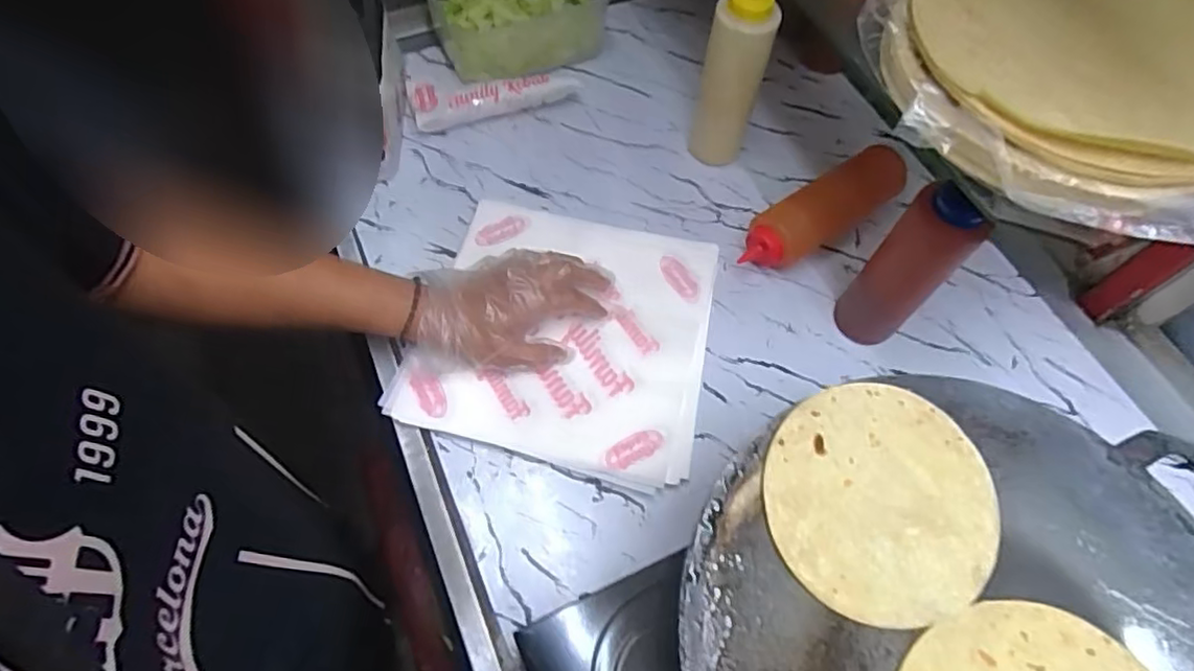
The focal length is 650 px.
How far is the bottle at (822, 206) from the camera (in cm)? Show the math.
Edge pixels: (738, 262), (904, 160)
Real span ≈ 20.1 cm
Span in pixels = √((904 − 738)² + (262 − 160)²) = 195 px
Depth = focal length × real span / span in pixels = 650 × 20.1 / 195 = 67.0 cm
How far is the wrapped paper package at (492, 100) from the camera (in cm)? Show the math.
Edge pixels: (407, 95), (577, 91)
Real span ≈ 19.3 cm
Span in pixels = √((577 − 407)² + (95 − 91)²) = 170 px
Depth = focal length × real span / span in pixels = 650 × 19.3 / 170 = 73.8 cm
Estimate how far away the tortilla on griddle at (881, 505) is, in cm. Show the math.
Edge pixels: (881, 383), (881, 628)
Real span ≈ 15.9 cm
Span in pixels = 628 − 383 = 245 px
Depth = focal length × real span / span in pixels = 650 × 15.9 / 245 = 42.2 cm
